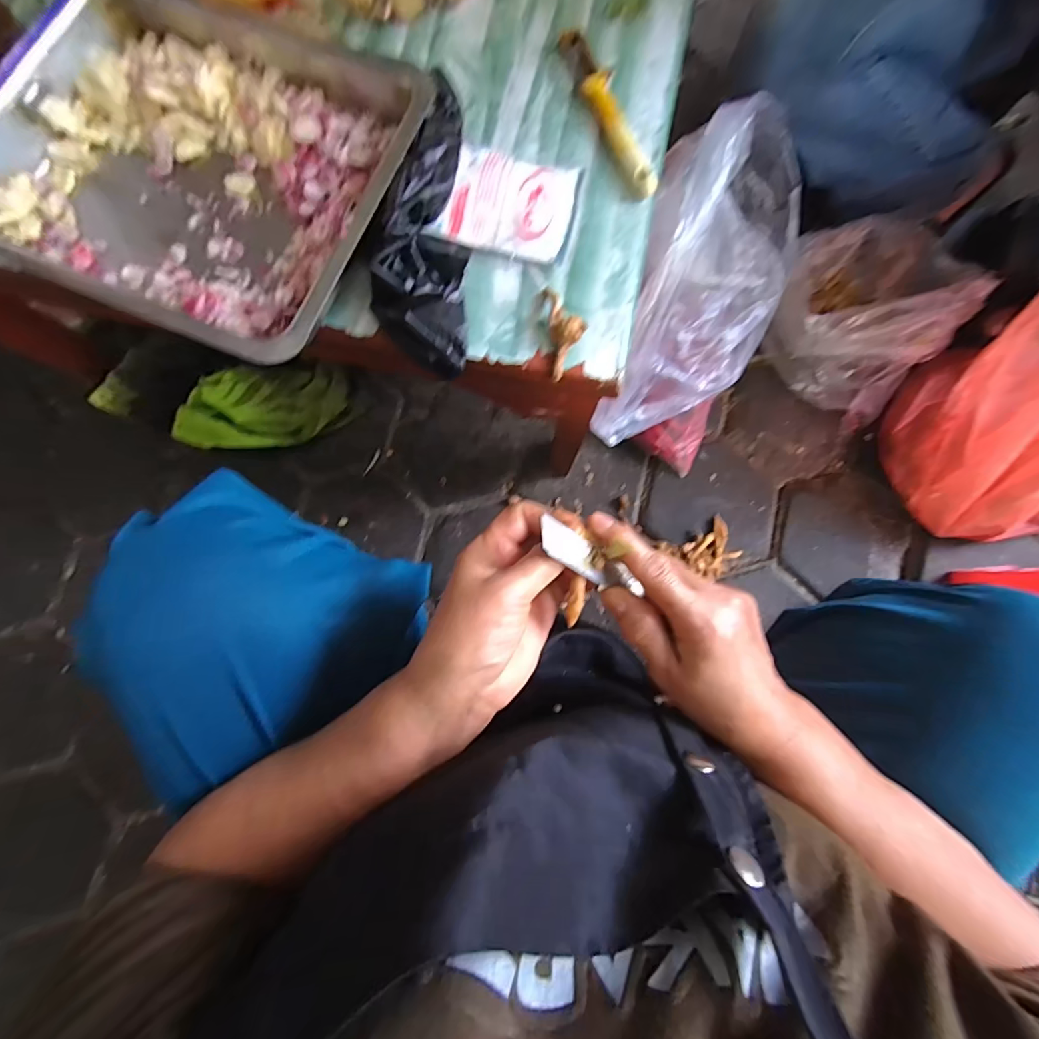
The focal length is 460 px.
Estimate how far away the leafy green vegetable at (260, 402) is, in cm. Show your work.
Edge pixels: (177, 410), (350, 404)
Actual size across the line of sight: about 25.9 cm
Size in the image = sqrt((350 - 177)^2 + (410 - 404)^2) = 173 px
Depth = focal length * actual size / size in the image = 460 * 25.9 / 173 = 68.9 cm
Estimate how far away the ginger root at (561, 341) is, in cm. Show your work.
Edge pixels: (545, 288), (558, 381)
Actual size across the line of sight: about 7.5 cm
Size in the image = sqrt((558 - 545)^2 + (381 - 288)^2) = 94 px
Depth = focal length * actual size / size in the image = 460 * 7.5 / 94 = 36.7 cm
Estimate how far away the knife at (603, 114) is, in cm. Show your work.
Edge pixels: (568, 30), (646, 199)
Actual size across the line of sight: about 16.1 cm
Size in the image = sqrt((646 - 568)^2 + (199 - 30)^2) = 186 px
Depth = focal length * actual size / size in the image = 460 * 16.1 / 186 = 39.8 cm
